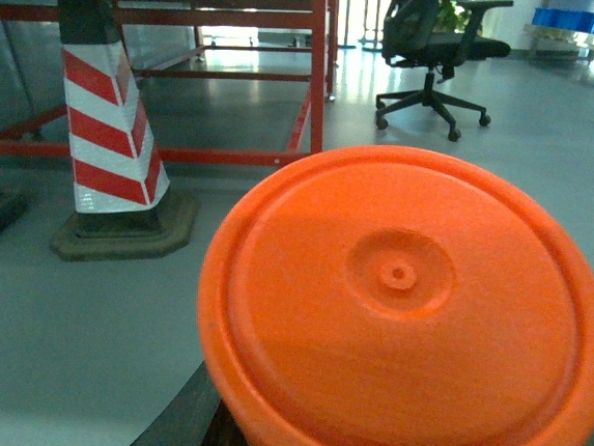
Operator: distance from the spot at pixel column 306, row 190 to the orange round capacitor seen at column 404, row 307 in millimeters? Reply in plain English.
Robot: Roughly 24 mm.
Operator: Which is nearest the camera out of the spot at pixel column 367, row 302 and the spot at pixel column 69, row 90? Reply in plain English.
Robot: It looks like the spot at pixel column 367, row 302 is nearer.
Operator: The orange round capacitor seen at column 404, row 307 is less than 30 mm from camera, true?
Robot: no
Operator: What is the depth value of the spot at pixel column 409, row 154 in millimeters? Reply in plain English.
Robot: The camera is 67 mm from the spot at pixel column 409, row 154.
Operator: Distance of the spot at pixel column 306, row 190 from the lens in millimeters? Reply in plain English.
Robot: The depth is 65 mm.
Operator: Tell me how far it is between the spot at pixel column 69, row 90 and the spot at pixel column 103, row 201. Measure in millimeters. Reply in plain English.
Robot: Around 282 mm.
Operator: how far between the spot at pixel column 367, row 302 and the spot at pixel column 234, row 282
Measure in millimeters. Reply in plain English.
Robot: Around 21 mm, point to point.
Operator: Quick one: depth of the spot at pixel column 234, row 282 in millimeters? Reply in plain English.
Robot: Maybe 64 mm.
